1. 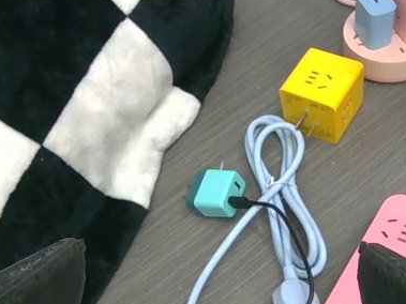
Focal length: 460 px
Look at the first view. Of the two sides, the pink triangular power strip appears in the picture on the right.
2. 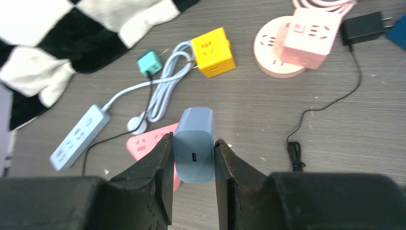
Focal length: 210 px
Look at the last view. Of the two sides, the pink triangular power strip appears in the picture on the left.
